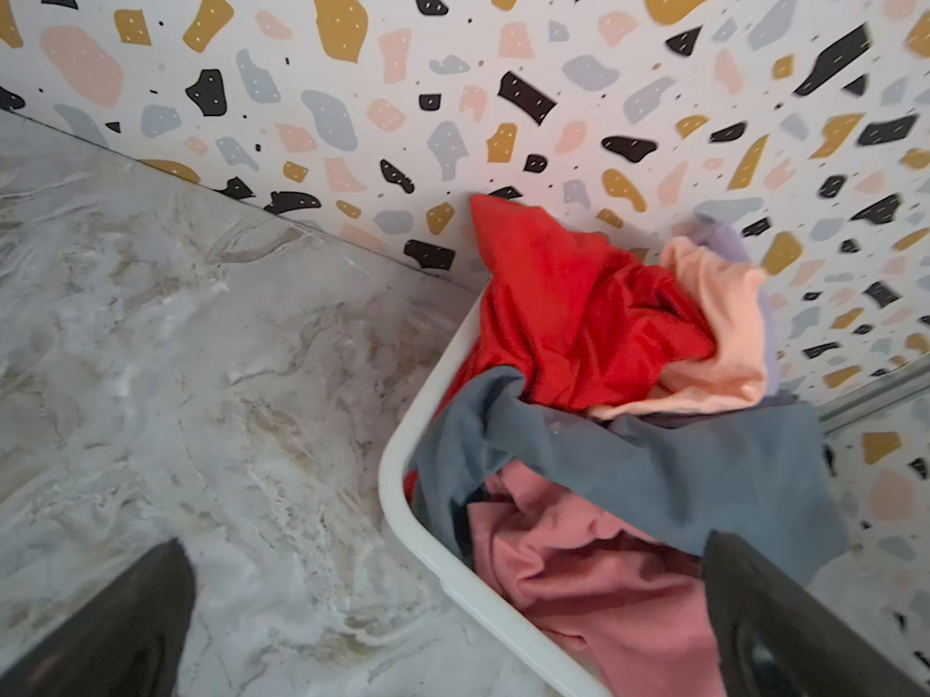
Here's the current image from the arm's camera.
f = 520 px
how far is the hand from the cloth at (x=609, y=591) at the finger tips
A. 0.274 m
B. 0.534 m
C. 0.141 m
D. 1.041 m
A.
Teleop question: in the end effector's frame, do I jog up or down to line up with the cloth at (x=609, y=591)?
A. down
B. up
A.
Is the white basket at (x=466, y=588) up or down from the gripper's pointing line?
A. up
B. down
B.
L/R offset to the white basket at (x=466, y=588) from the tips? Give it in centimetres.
right by 1.1 cm
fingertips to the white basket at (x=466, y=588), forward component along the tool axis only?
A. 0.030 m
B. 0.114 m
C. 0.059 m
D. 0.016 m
B.
